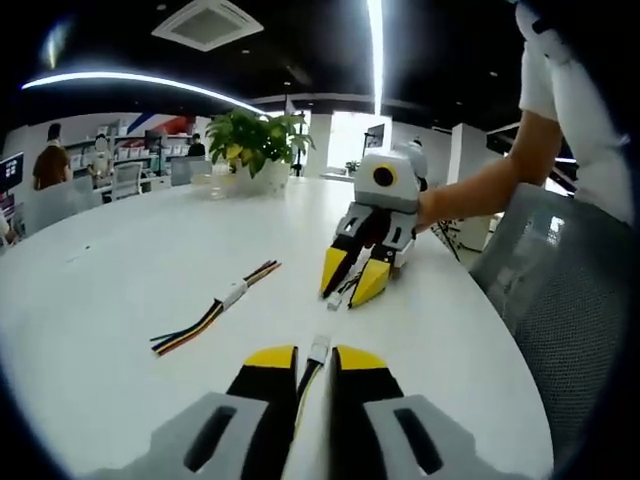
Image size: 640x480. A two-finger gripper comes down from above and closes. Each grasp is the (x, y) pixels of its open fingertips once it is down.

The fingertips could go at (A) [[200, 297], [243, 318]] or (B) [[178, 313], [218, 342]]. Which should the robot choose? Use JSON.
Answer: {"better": "A", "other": "misses"}

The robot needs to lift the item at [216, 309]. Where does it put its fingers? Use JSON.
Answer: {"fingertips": [[208, 288], [262, 305]]}

